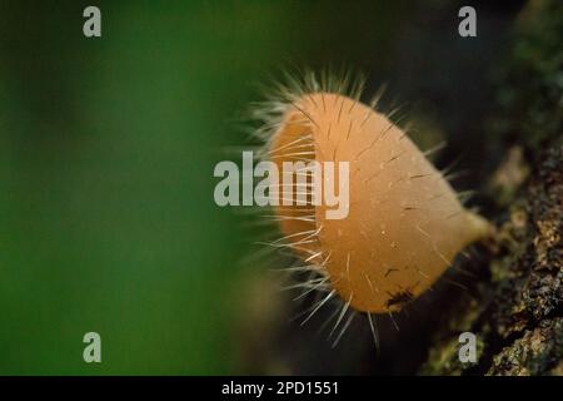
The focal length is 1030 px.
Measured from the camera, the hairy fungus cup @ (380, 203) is 7.8 centimetres away.
